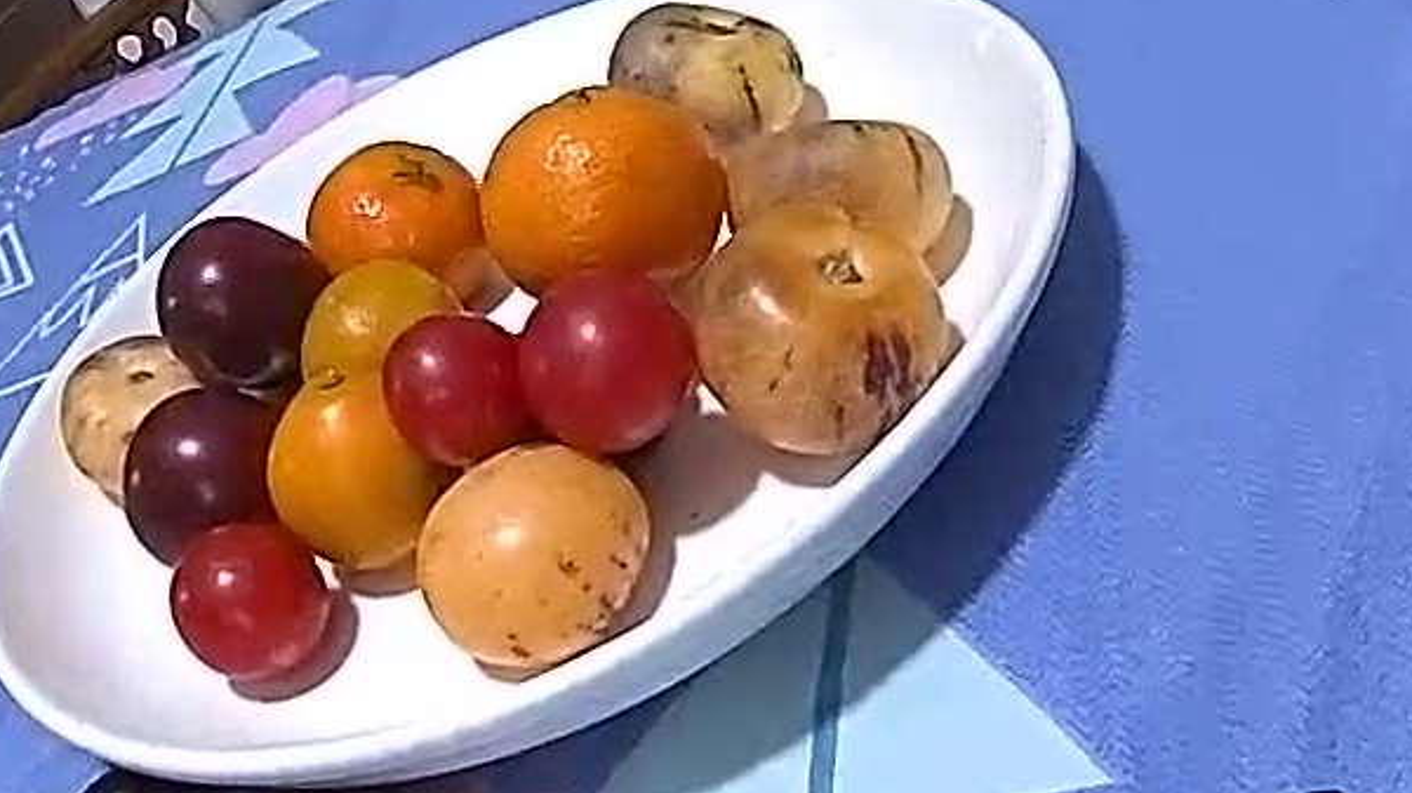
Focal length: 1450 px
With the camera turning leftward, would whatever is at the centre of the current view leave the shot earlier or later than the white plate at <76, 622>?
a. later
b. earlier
b
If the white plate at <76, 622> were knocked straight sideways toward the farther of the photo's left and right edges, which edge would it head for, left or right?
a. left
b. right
b
